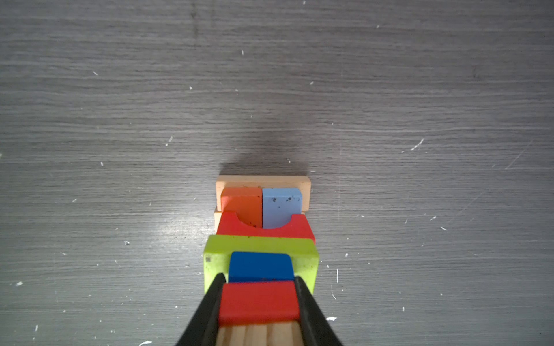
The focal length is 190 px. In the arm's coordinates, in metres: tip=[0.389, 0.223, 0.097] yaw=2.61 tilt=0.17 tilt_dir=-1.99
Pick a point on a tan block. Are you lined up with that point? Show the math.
Tan block: at (258, 332)
Where the gripper would land: (266, 224)
Gap right in the picture ≈ -0.001 m
Gap up in the picture ≈ 0.008 m (measured parallel to the ground, though from here the point appears below the landing spot)
Picture right, in the arm's axes = (cos(yaw), sin(yaw)) = (cos(2.61), sin(2.61)) = (-0.862, 0.507)
Picture up, in the arm's axes = (-sin(yaw), cos(yaw)) = (-0.507, -0.862)
Move = gap right × picture right + gap up × picture up = -0.001 × (-0.862, 0.507) + 0.008 × (-0.507, -0.862) = (-0.003, -0.007) m
Target = tip + move = (0.389, 0.223) + (-0.003, -0.007) = (0.386, 0.216) m
Length of the move = √((-0.003)² + (-0.007)²) = 0.008 m
Lined up (within 0.02 m)? 0.008 < 0.02, so yes
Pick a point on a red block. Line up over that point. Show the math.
Red block: at (259, 302)
Where the gripper would land: (266, 224)
Gap right in the picture ≈ -0.001 m
Gap up in the picture ≈ 0.012 m (measured parallel to the ground, though from here the point appears below the landing spot)
Picture right, in the arm's axes = (cos(yaw), sin(yaw)) = (cos(2.61), sin(2.61)) = (-0.862, 0.507)
Picture up, in the arm's axes = (-sin(yaw), cos(yaw)) = (-0.507, -0.862)
Move = gap right × picture right + gap up × picture up = -0.001 × (-0.862, 0.507) + 0.012 × (-0.507, -0.862) = (-0.005, -0.011) m
Target = tip + move = (0.389, 0.223) + (-0.005, -0.011) = (0.384, 0.212) m
Length of the move = √((-0.005)² + (-0.011)²) = 0.012 m
Already lined up (within 0.02 m)? 0.012 < 0.02, so yes
